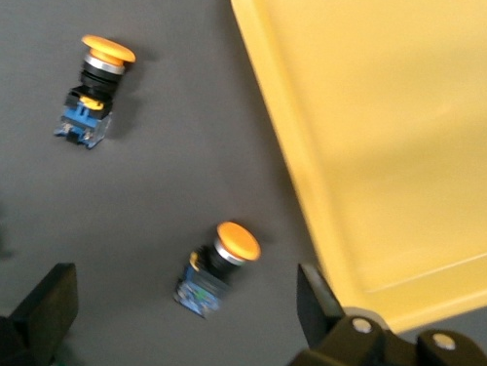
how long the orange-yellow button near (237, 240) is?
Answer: Roughly 3.9 centimetres.
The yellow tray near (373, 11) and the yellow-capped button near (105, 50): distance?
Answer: Roughly 20.0 centimetres.
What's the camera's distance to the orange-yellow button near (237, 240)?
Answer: Roughly 30.8 centimetres.
